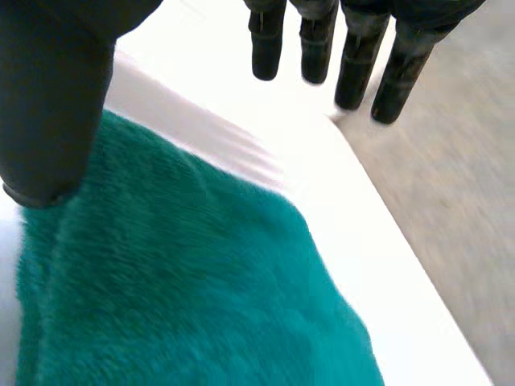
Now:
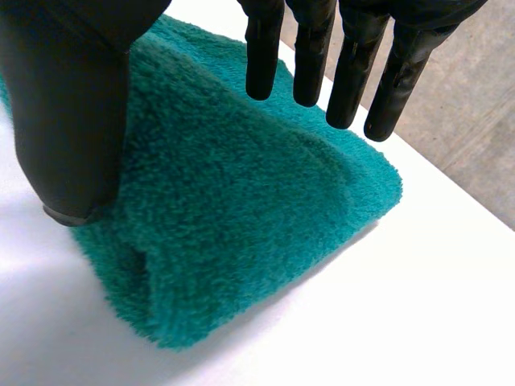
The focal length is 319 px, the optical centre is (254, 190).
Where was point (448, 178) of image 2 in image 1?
[466, 344]
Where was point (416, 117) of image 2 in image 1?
[450, 263]
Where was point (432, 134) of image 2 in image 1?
[462, 288]
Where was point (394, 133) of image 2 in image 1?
[423, 270]
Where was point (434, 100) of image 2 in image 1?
[475, 254]
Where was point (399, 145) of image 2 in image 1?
[422, 290]
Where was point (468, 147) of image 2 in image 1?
[498, 319]
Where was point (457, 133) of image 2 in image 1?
[489, 299]
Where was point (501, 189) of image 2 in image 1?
out of view
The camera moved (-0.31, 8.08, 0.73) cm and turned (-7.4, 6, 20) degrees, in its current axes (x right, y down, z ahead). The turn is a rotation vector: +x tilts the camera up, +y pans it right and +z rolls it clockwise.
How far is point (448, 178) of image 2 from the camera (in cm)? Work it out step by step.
In image 1: (466, 344)
Lens distortion: small
Without the rotation = (466, 344) rotated by (7.4, -6, -20) degrees = (443, 222)
Disparity in y = 222 − 178 = 44 px
Pixels from centre = 222 − 190 = 32 px
Depth = (focal length × move down − pixels from centre × move ahead) / disparity = (319 × 8.08 − 32 × 0.73) / 44 = (2577.52 − 23.36) / 44 = 2554.16 / 44 = 58.0 cm
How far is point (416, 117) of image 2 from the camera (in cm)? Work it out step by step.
In image 1: (450, 263)
Lens distortion: small
Without the rotation = (450, 263) rotated by (7.4, -6, -20) degrees = (411, 158)
Disparity in y = 158 − 117 = 41 px
Pixels from centre = 158 − 190 = -32 px
Depth = (focal length × move down − pixels from centre × move ahead) / disparity = (319 × 8.08 − (-32) × 0.73) / 41 = (2577.52 − (-23.36)) / 41 = 2600.88 / 41 = 63.4 cm
